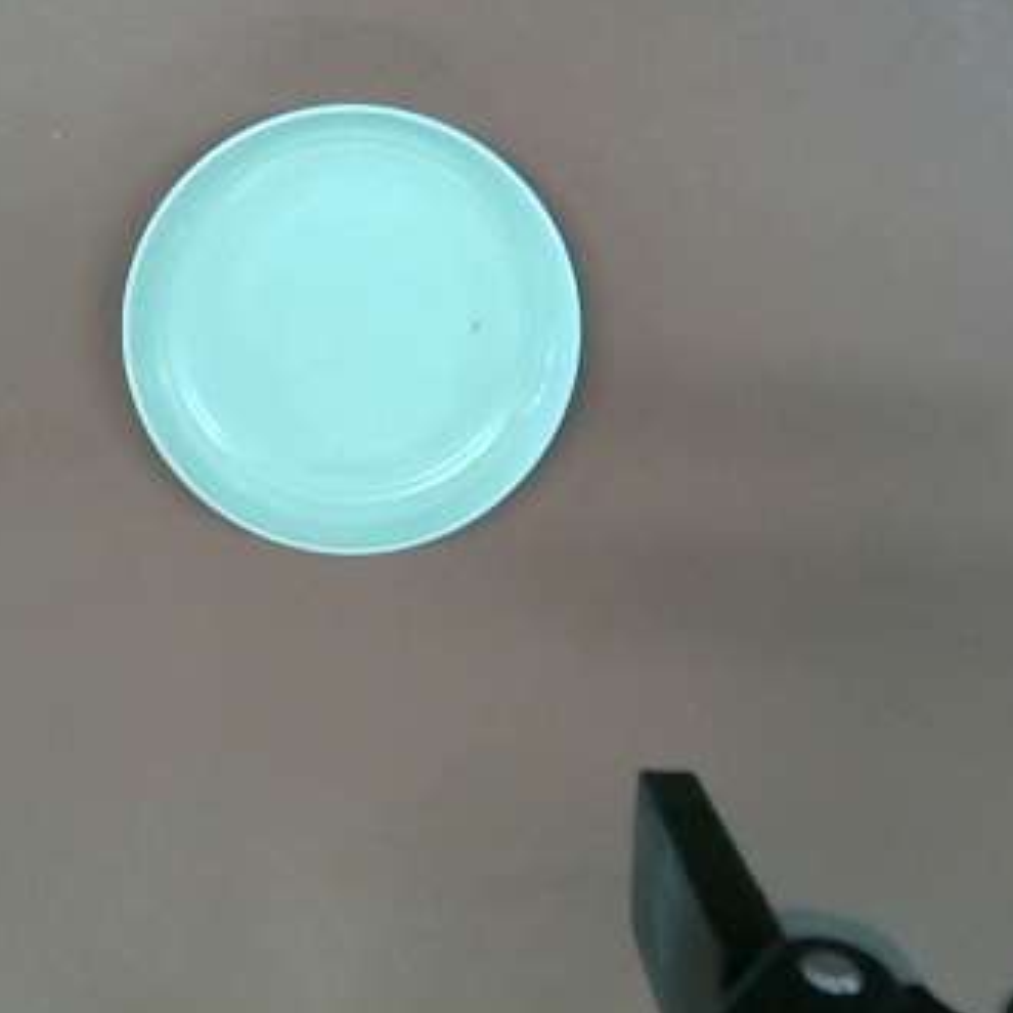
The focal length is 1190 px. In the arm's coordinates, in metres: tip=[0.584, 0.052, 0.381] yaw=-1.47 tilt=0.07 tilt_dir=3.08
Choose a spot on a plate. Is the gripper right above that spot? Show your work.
Plate: pixel (351, 299)
Going straight down, the gripper lands at: (354, 336)
Offset right in the picture: about -0.001 m
Offset up in the picture: about 0.017 m
Picture right, in the arm's axes = (cos(yaw), sin(yaw)) = (cos(-1.47), sin(-1.47)) = (0.101, -0.995)
Picture up, in the arm's axes = (-sin(yaw), cos(yaw)) = (0.995, 0.101)
Move = offset right * picture right + offset up * picture up = -0.001 * (0.101, -0.995) + 0.017 * (0.995, 0.101) = (0.017, 0.003) m
Goal = tip + move = (0.584, 0.052) + (0.017, 0.003) = (0.601, 0.055) m
Length of the move = sqrt(0.017^2 + 0.003^2) = 0.017 m
Lined up (within 0.02 m)? 0.017 < 0.02, so yes
